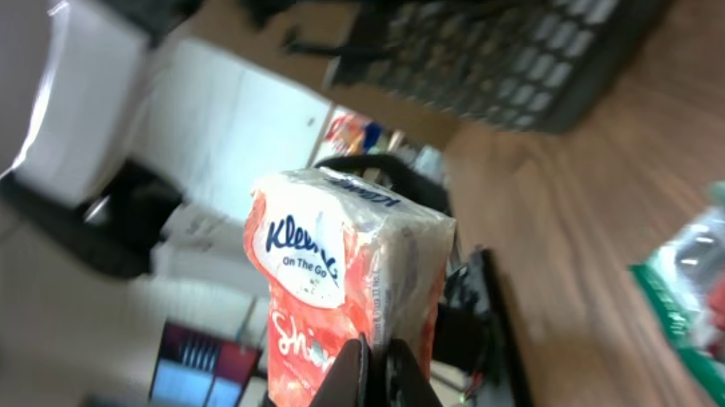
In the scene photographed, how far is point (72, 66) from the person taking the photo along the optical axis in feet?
0.855

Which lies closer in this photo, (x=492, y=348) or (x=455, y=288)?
(x=492, y=348)

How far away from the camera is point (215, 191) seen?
9.703 feet

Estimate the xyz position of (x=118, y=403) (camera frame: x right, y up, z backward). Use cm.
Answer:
(-187.9, -154.4, -338.2)

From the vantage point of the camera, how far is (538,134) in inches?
22.03

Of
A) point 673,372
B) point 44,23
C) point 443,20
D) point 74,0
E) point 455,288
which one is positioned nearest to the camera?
point 74,0

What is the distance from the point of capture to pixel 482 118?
1.648ft

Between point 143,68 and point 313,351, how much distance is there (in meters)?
0.219

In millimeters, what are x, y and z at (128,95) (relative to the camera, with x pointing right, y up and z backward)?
(-146, 68, -274)

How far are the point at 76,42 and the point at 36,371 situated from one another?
409.3 cm

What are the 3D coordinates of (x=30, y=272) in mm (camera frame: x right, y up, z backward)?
(-2313, -484, -3073)

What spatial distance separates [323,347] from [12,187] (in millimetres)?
333

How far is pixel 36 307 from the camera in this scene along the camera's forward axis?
3185 mm

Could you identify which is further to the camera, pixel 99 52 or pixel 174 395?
pixel 174 395

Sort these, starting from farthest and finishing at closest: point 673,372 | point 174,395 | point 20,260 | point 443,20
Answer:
1. point 20,260
2. point 174,395
3. point 443,20
4. point 673,372

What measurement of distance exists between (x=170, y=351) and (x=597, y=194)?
61.90 inches

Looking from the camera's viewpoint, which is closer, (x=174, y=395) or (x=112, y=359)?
(x=174, y=395)

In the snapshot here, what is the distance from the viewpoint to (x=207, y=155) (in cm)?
285.0

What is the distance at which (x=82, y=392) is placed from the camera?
11.171 feet

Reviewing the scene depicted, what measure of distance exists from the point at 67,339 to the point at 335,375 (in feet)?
13.181

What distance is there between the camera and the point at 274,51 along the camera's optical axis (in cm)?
77.2

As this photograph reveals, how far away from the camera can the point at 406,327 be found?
0.098 m

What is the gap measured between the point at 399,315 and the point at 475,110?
432mm
